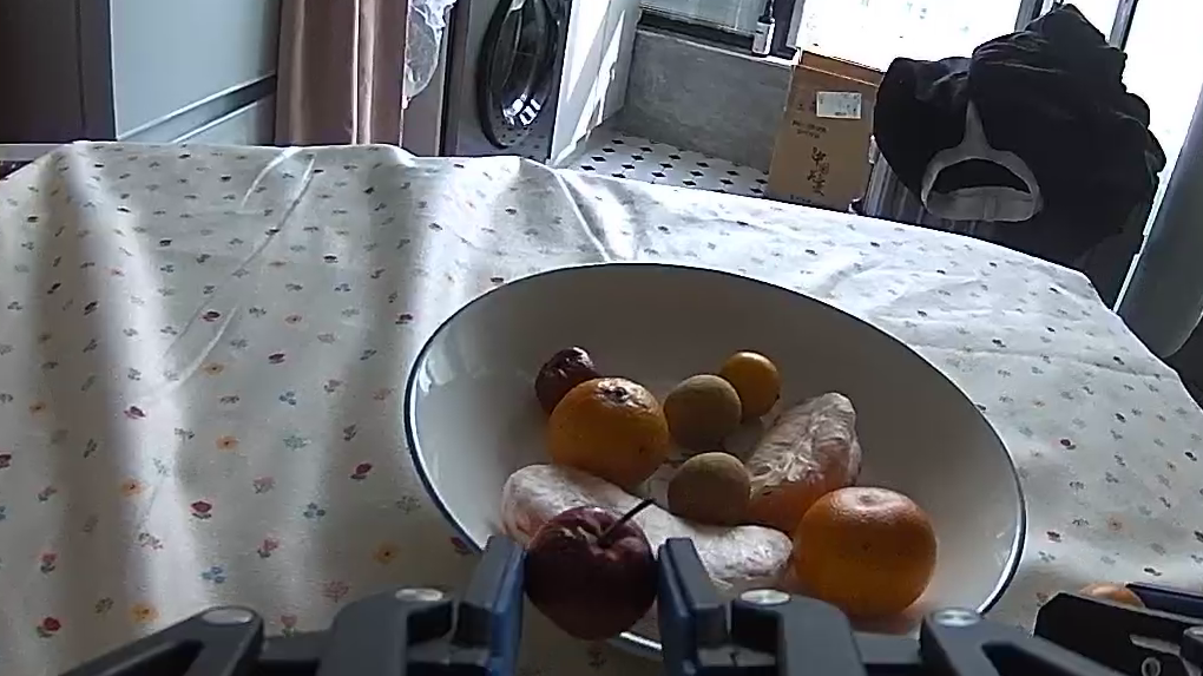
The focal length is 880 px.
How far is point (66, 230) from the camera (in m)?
0.38
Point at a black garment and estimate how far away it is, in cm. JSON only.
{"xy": [1047, 92], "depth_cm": 107.5}
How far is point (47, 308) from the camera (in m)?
0.33
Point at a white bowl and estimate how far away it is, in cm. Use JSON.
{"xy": [653, 326], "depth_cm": 34.9}
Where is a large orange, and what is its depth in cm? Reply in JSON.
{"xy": [863, 544], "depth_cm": 23.8}
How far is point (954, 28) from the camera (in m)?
2.54
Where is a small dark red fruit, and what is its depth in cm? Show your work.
Pixel: (589, 560)
Endpoints: (548, 616), (637, 527)
Span in the image = sqrt((637 - 548)^2 + (616 - 527)^2) = 126 px
Actual span ≈ 2.1 cm
Distance = focal length * actual span / span in the image = 880 * 2.1 / 126 = 14.7 cm
